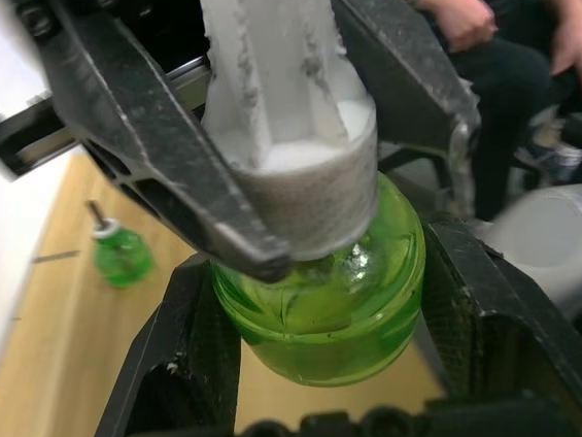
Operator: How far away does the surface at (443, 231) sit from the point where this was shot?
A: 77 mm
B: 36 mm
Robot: A
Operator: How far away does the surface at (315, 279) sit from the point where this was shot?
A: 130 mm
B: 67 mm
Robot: B
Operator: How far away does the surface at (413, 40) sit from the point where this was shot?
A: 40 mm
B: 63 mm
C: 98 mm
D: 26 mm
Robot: B
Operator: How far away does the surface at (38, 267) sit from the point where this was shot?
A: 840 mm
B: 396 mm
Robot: B
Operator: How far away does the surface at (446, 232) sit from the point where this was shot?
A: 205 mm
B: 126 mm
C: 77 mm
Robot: C
